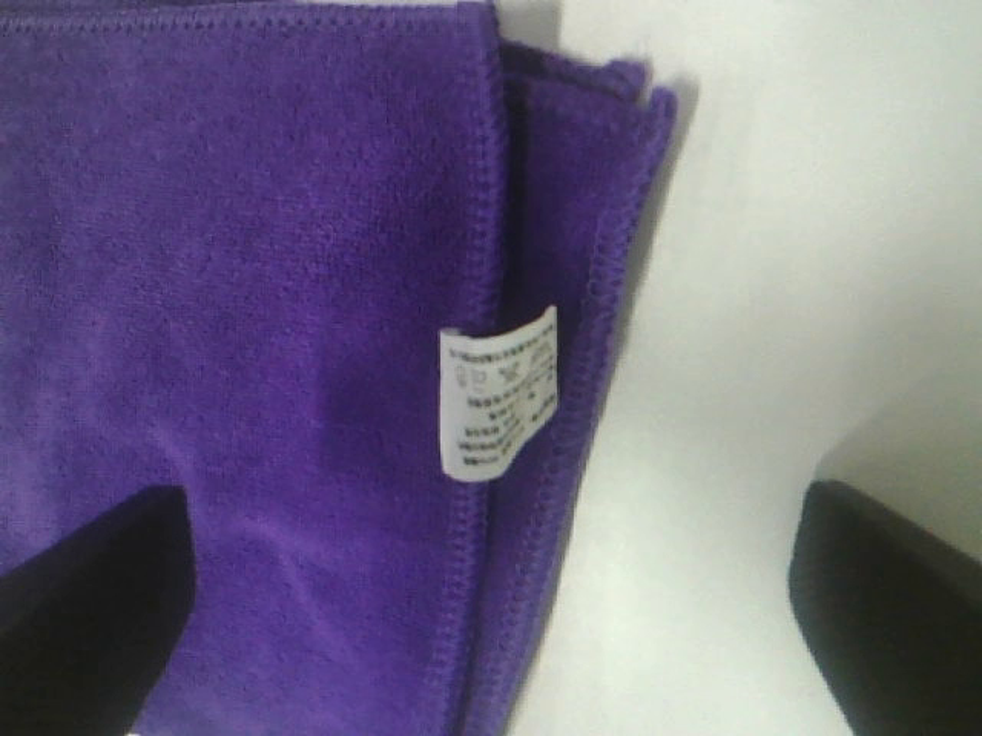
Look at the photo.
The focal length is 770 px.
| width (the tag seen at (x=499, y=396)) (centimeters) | 2.1 |
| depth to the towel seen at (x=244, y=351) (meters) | 0.162 |
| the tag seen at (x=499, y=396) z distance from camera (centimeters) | 12.7 |
